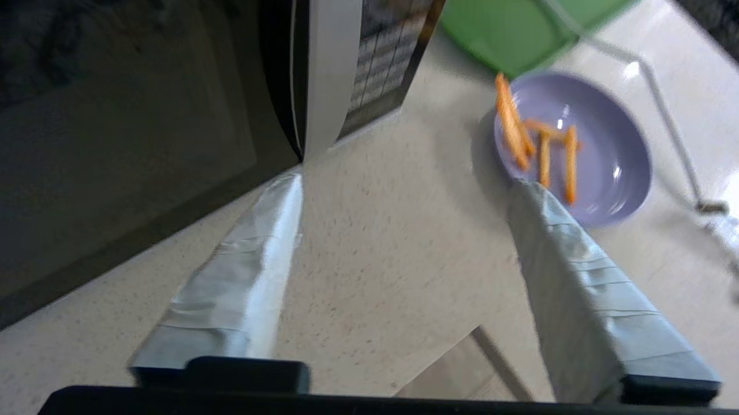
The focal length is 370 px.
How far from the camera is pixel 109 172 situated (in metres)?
0.198

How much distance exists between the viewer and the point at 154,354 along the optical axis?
0.065 m

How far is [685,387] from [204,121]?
8.88 inches

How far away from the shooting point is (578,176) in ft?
1.400

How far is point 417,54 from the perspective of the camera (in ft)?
0.919

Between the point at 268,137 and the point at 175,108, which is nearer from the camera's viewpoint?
the point at 175,108

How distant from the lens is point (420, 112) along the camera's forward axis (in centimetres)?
40.4

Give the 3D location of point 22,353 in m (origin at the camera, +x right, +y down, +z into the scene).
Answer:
(-0.259, 0.106, 0.273)

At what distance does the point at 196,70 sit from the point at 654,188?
0.505 m

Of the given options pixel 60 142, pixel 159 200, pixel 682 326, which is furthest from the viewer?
pixel 682 326

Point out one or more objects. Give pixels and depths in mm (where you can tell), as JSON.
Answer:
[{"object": "white cable", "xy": [662, 105]}, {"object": "green tray", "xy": [519, 29], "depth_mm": 477}, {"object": "microwave", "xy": [145, 144], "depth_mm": 197}]

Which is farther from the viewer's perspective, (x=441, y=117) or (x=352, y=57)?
(x=441, y=117)

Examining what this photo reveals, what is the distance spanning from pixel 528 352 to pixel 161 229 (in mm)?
342

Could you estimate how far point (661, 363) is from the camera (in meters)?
0.066

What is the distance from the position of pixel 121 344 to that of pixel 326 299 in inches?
6.38

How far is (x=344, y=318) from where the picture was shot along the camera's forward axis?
1.056 ft

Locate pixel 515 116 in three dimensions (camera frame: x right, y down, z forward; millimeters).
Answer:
(158, -103, 409)

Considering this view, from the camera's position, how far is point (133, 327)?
0.292 meters
